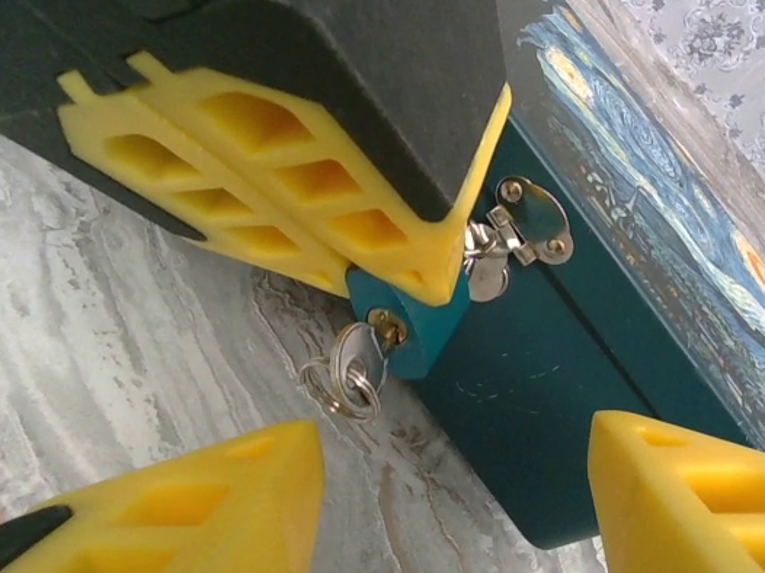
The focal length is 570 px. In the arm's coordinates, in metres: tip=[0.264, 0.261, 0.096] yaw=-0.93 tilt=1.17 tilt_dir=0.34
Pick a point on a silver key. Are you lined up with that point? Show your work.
Silver key: at (358, 355)
Going straight down, the gripper lands at: (275, 517)
Gap right in the image: about -0.016 m, after correcting for the viewing angle (in raw pixels, the point is right of the landing spot)
Gap up in the image: about 0.013 m
Image right, in the arm's axes = (cos(yaw), sin(yaw)) = (cos(-0.93), sin(-0.93)) = (0.598, -0.802)
Image up, in the arm's axes = (-sin(yaw), cos(yaw)) = (0.802, 0.598)
Move = gap right * image right + gap up * image up = -0.016 * (0.598, -0.802) + 0.013 * (0.802, 0.598) = (0.001, 0.021) m
Target = tip + move = (0.264, 0.261) + (0.001, 0.021) = (0.265, 0.282) m
Length of the move = sqrt(0.001^2 + 0.021^2) = 0.021 m
Lined up (within 0.02 m)? 0.021 >= 0.02, so no
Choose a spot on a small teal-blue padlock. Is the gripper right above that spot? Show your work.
Small teal-blue padlock: at (415, 317)
Going straight down, the gripper lands at: (275, 517)
Gap right in the image: about -0.008 m, after correcting for the viewing angle (in raw pixels, the point is right of the landing spot)
Gap up in the image: about 0.021 m
Image right, in the arm's axes = (cos(yaw), sin(yaw)) = (cos(-0.93), sin(-0.93)) = (0.598, -0.802)
Image up, in the arm's axes = (-sin(yaw), cos(yaw)) = (0.802, 0.598)
Move = gap right * image right + gap up * image up = -0.008 * (0.598, -0.802) + 0.021 * (0.802, 0.598) = (0.012, 0.019) m
Target = tip + move = (0.264, 0.261) + (0.012, 0.019) = (0.276, 0.280) m
Length of the move = sqrt(0.012^2 + 0.019^2) = 0.022 m
Lined up (within 0.02 m)? 0.022 >= 0.02, so no
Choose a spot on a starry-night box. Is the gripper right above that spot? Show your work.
Starry-night box: at (623, 300)
Going straight down, the gripper lands at: (275, 517)
Gap right in the image: about 0.041 m
Gap up in the image: about 0.035 m
Image right, in the arm's axes = (cos(yaw), sin(yaw)) = (cos(-0.93), sin(-0.93)) = (0.598, -0.802)
Image up, in the arm's axes = (-sin(yaw), cos(yaw)) = (0.802, 0.598)
Move = gap right * image right + gap up * image up = 0.041 * (0.598, -0.802) + 0.035 * (0.802, 0.598) = (0.053, -0.012) m
Target = tip + move = (0.264, 0.261) + (0.053, -0.012) = (0.317, 0.249) m
Length of the move = sqrt(0.053^2 + (-0.012)^2) = 0.054 m
Lined up (within 0.02 m)? 0.054 >= 0.02, so no
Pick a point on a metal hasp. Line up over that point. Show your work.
Metal hasp: at (527, 224)
Going straight down, the gripper lands at: (275, 517)
Gap right in the image: about 0.020 m
Gap up in the image: about 0.051 m
Image right, in the arm's axes = (cos(yaw), sin(yaw)) = (cos(-0.93), sin(-0.93)) = (0.598, -0.802)
Image up, in the arm's axes = (-sin(yaw), cos(yaw)) = (0.802, 0.598)
Move = gap right * image right + gap up * image up = 0.020 * (0.598, -0.802) + 0.051 * (0.802, 0.598) = (0.053, 0.014) m
Target = tip + move = (0.264, 0.261) + (0.053, 0.014) = (0.317, 0.275) m
Length of the move = sqrt(0.053^2 + 0.014^2) = 0.055 m
Lined up before the move (within 0.02 m)? 0.055 >= 0.02, so no
